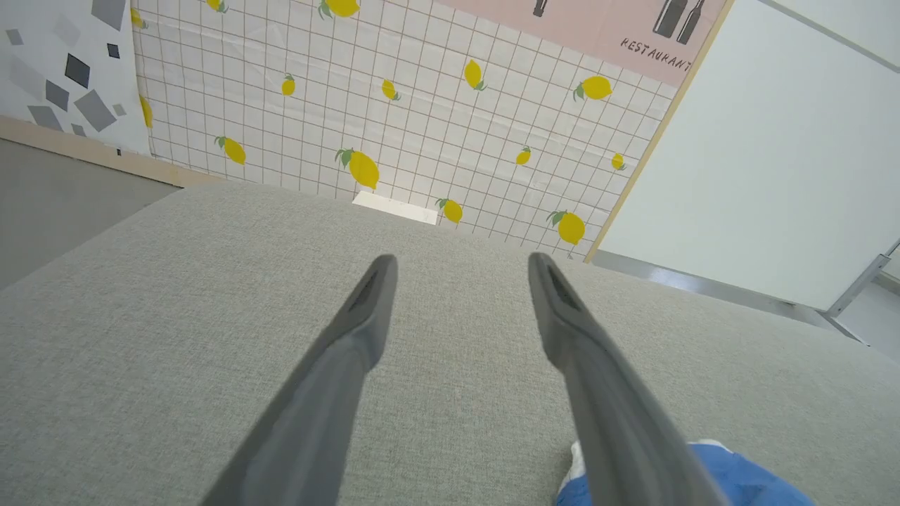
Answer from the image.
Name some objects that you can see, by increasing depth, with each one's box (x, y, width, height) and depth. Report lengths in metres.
- lemon print sheet: [464, 59, 23, 32], 0.765 m
- lemon print sheet: [572, 76, 40, 24], 0.771 m
- lemon print sheet: [214, 136, 32, 29], 0.877 m
- lemon print sheet: [335, 149, 44, 41], 0.892 m
- white board: [353, 191, 85, 34], 0.896 m
- lemon print sheet: [436, 198, 27, 25], 0.939 m
- lemon print sheet: [548, 210, 37, 35], 0.947 m
- white board: [600, 0, 300, 309], 1.022 m

